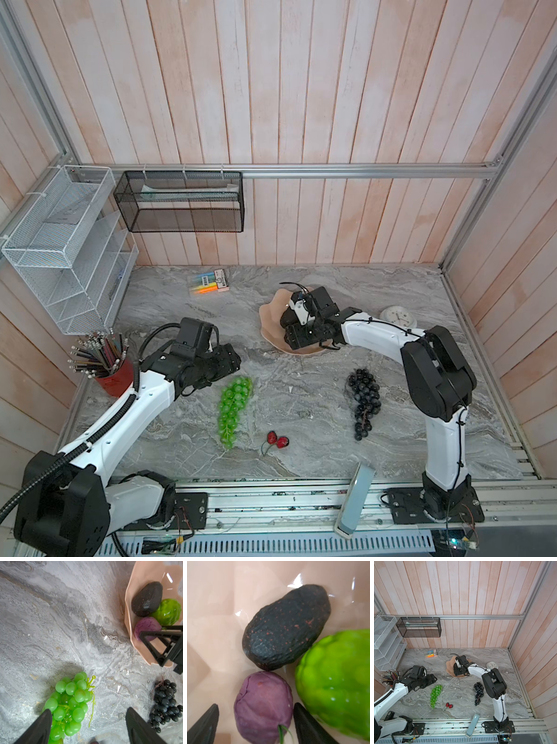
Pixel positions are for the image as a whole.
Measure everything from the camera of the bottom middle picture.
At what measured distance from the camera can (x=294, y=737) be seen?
4.52 inches

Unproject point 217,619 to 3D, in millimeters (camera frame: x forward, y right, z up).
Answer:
(103, -69, 35)

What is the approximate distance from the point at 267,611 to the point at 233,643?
0.197 ft

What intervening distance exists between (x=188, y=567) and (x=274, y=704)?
0.421ft

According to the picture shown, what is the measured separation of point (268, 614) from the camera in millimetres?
82

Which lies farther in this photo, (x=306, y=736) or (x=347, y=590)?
(x=347, y=590)

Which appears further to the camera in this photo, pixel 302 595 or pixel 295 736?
pixel 295 736

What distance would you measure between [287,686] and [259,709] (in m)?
0.03

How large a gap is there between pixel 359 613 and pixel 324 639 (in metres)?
0.06

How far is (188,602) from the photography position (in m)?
0.08

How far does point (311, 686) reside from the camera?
0.07m

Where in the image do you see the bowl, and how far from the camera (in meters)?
(187, 664), 0.087 meters

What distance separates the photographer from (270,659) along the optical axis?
86 mm

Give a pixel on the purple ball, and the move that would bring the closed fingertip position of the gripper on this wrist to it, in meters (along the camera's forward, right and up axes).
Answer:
[263,707], offset (-0.017, 0.011, 0.012)

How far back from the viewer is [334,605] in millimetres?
121

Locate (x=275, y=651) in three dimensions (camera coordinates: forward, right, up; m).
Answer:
(0.083, -0.003, 0.001)

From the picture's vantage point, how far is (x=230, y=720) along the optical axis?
104 millimetres

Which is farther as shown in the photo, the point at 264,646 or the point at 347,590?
the point at 347,590

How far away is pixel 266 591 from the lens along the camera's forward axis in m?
0.11
